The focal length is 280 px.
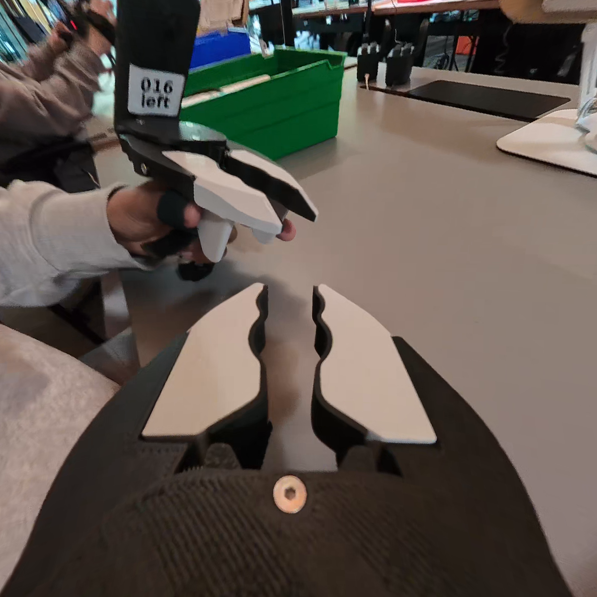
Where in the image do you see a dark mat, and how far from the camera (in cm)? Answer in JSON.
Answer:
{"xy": [479, 98], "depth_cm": 49.5}

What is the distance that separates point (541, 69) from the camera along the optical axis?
141.2 centimetres

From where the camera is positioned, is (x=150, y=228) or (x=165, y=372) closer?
(x=165, y=372)

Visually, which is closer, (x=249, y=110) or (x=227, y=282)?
(x=227, y=282)

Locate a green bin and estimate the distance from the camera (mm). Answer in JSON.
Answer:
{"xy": [265, 105], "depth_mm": 373}

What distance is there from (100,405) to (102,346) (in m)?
0.147

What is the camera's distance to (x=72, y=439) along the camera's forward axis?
18.5 cm

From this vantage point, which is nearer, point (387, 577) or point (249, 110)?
point (387, 577)

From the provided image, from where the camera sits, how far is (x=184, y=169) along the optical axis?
6.38 inches

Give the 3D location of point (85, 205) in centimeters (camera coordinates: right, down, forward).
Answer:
(-18.6, -8.1, 23.8)

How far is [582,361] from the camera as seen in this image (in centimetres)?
17.8

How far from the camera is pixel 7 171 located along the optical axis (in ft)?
2.384

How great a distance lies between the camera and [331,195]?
34.9 cm

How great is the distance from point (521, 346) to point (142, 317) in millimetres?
300

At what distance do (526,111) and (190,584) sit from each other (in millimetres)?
626

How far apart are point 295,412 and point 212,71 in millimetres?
579

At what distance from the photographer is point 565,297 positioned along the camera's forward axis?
0.690 feet

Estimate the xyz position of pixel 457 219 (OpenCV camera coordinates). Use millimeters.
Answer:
(161, -80, 287)

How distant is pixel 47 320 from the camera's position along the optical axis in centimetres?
126.1
